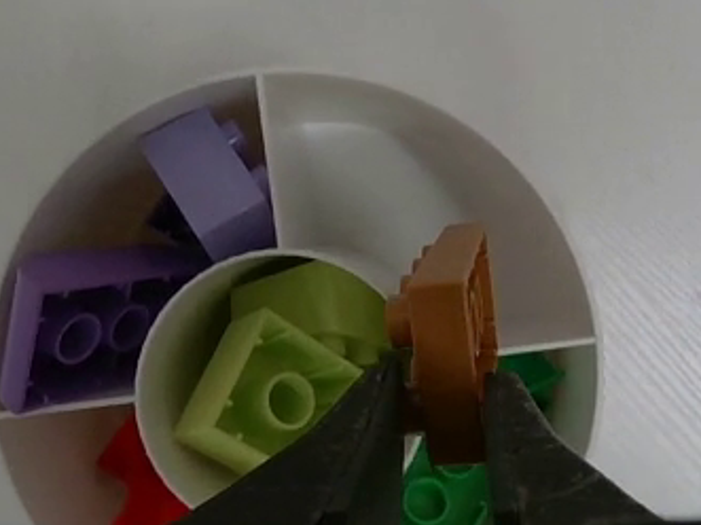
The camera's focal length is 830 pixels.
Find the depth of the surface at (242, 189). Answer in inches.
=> Its depth is about 8.3 inches.
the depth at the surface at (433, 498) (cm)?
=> About 22.1 centimetres from the camera.
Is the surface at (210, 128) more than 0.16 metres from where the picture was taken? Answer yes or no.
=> Yes.
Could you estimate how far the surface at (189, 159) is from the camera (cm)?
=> It's 21.4 centimetres away.
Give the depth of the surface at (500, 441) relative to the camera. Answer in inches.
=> Close to 4.1 inches.
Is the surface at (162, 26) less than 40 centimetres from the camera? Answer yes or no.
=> Yes.
